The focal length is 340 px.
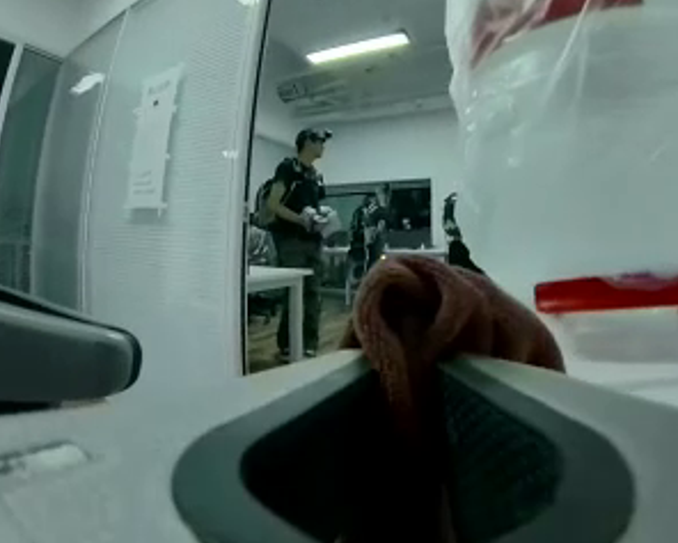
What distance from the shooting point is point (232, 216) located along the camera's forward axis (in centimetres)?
125.7

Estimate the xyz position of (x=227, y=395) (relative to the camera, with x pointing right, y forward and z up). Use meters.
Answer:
(-0.026, 0.083, -0.029)

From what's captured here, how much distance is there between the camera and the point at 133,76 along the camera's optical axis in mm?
1661

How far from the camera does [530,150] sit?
0.17 m

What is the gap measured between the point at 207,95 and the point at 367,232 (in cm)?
283.1

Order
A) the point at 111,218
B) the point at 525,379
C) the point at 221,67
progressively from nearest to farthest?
the point at 525,379 < the point at 221,67 < the point at 111,218

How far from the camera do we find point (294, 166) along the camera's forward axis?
243.9cm

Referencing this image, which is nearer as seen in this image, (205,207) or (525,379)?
(525,379)

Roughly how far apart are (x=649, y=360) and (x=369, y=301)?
157 millimetres

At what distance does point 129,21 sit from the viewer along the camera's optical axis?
1.77 metres

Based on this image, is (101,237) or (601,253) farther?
(101,237)

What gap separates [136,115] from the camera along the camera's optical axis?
162.2 centimetres

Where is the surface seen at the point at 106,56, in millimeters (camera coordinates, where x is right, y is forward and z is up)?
(-1648, 1897, 1315)

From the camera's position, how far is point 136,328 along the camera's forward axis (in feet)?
5.44

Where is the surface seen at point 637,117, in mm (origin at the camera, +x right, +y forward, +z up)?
(149, 121, 70)

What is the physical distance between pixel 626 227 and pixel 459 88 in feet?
0.55

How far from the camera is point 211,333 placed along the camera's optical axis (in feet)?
4.44

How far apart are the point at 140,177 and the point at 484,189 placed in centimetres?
177.6

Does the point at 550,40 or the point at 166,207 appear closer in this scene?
the point at 550,40

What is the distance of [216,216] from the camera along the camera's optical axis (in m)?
1.30

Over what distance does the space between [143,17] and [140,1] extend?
0.620ft

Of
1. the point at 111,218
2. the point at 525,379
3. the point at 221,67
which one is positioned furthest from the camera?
the point at 111,218

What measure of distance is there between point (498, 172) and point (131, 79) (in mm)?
2199
